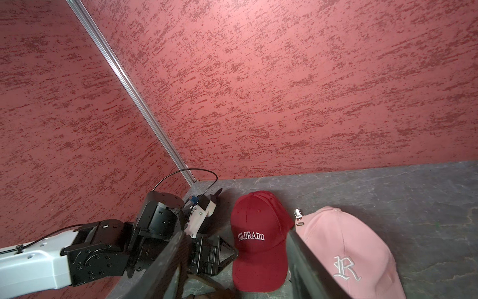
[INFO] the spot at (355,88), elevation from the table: 0.26 metres
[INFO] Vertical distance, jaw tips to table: 0.37 metres
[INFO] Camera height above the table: 0.45 metres
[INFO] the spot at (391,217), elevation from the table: 0.00 metres
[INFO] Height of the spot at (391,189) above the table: 0.00 metres
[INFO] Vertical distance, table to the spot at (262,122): 0.23 metres
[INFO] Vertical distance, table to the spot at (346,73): 0.30 metres
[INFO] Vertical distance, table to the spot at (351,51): 0.34 metres
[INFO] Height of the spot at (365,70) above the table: 0.29 metres
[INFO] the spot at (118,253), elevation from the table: 0.29 metres
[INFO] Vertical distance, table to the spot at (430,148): 0.05 metres
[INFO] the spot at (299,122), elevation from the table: 0.20 metres
